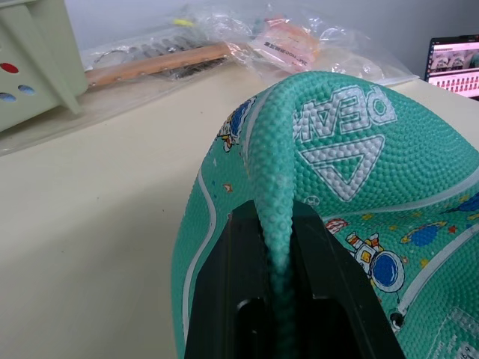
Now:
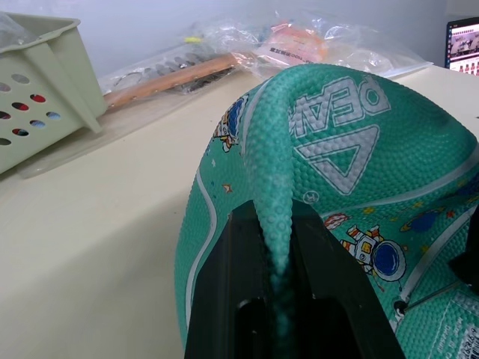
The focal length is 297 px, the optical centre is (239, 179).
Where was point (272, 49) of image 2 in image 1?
[266, 44]
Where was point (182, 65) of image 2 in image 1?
[171, 49]
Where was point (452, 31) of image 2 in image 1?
[434, 47]
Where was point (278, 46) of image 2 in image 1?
[273, 41]
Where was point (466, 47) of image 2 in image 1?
[445, 64]
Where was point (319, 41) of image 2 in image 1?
[315, 41]
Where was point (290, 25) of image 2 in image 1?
[287, 21]
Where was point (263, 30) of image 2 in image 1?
[256, 22]
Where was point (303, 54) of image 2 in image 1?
[297, 52]
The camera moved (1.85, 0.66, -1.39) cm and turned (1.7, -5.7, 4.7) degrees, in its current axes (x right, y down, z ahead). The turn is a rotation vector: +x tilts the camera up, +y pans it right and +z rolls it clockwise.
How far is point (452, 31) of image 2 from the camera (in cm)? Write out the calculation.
Same point in image 1: (434, 47)
Lens distortion: small
With the camera's turn undone = (434, 47) rotated by (-1.7, 5.7, -4.7) degrees = (464, 31)
Parallax in x = 464 - 452 = 12 px
Pixels from centre = 464 - 239 = 225 px
Depth = (focal length × move right - pixels from centre × move ahead) / parallax = (297 × 1.85 - 225 × (-1.39)) / 12 = (549.45 - (-312.75)) / 12 = 862.2 / 12 = 71.9 cm
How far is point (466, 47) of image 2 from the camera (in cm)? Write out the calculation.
Same point in image 1: (445, 64)
Lens distortion: small
With the camera's turn undone = (445, 64) rotated by (-1.7, 5.7, -4.7) degrees = (478, 47)
Parallax in x = 478 - 466 = 12 px
Pixels from centre = 478 - 239 = 239 px
Depth = (focal length × move right - pixels from centre × move ahead) / parallax = (297 × 1.85 - 239 × (-1.39)) / 12 = (549.45 - (-332.21)) / 12 = 881.66 / 12 = 73.5 cm
